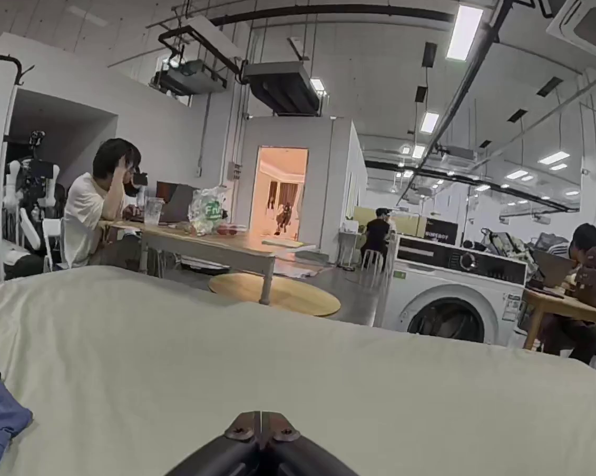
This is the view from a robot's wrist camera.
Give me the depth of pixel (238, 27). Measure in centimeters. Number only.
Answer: 547
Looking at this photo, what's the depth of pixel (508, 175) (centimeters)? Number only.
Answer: 728
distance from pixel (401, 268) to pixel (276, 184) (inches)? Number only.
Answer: 236
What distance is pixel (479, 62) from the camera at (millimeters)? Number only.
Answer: 3535
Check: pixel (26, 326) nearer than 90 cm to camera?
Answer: Yep
